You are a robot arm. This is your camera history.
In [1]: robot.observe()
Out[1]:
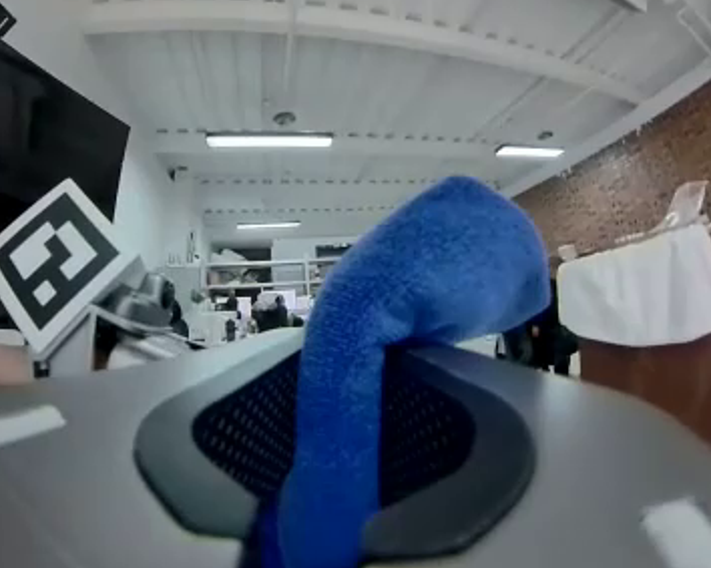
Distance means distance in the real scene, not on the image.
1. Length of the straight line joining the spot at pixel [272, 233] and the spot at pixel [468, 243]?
16 feet
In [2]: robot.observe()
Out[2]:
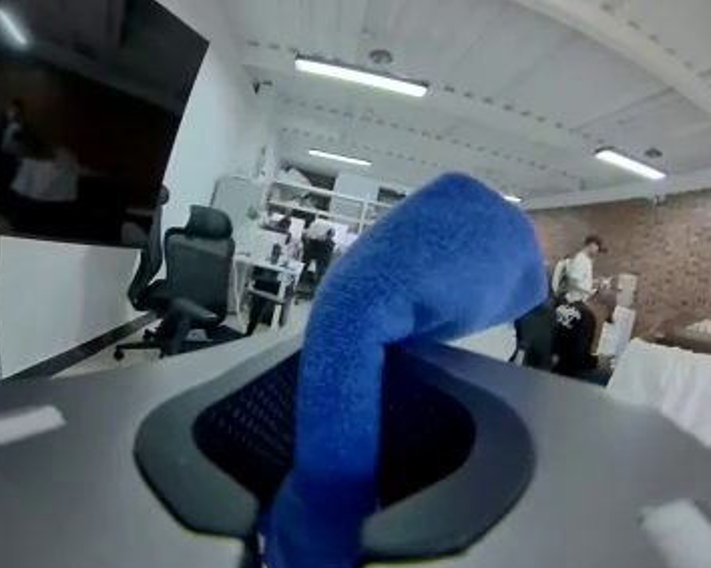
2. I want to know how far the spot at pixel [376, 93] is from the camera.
10 feet
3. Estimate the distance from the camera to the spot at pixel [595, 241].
11 feet
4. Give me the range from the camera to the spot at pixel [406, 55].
7 feet
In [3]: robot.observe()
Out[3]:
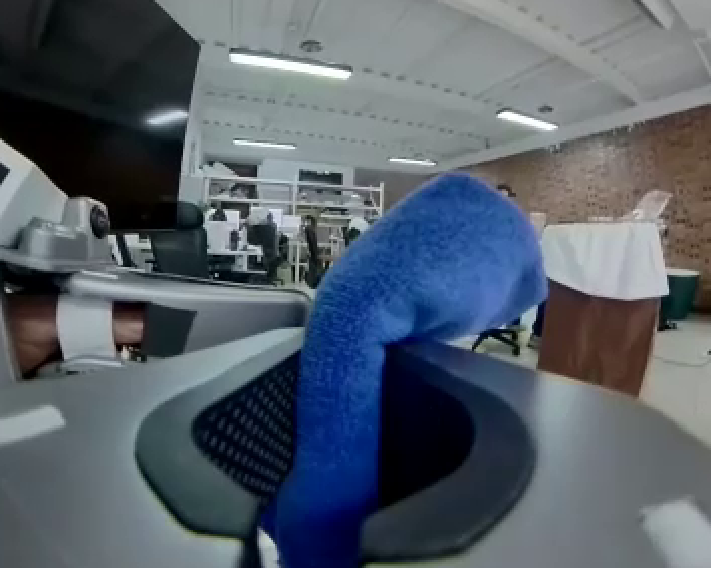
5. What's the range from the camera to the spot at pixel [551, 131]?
13 feet
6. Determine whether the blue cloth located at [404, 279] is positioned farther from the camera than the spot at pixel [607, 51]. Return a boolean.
false
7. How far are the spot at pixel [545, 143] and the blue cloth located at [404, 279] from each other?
18 feet
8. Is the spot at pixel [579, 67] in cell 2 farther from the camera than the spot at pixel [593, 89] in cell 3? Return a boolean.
false
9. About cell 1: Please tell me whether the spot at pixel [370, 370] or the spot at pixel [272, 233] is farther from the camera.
the spot at pixel [272, 233]
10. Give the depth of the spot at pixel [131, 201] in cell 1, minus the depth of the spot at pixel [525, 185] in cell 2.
-7 feet
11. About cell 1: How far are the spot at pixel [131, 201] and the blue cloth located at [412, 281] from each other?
10 feet
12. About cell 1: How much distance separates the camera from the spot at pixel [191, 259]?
12 feet
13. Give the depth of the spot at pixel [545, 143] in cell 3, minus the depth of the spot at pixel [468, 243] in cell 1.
13 feet
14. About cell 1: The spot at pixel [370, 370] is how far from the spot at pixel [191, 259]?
14 feet
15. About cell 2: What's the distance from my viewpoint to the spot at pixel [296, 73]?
9 feet
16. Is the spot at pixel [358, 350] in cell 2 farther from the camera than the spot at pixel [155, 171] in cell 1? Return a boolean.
false
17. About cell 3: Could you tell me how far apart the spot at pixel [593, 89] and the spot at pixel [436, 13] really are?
8 feet
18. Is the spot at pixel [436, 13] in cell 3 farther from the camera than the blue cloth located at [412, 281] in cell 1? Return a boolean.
true
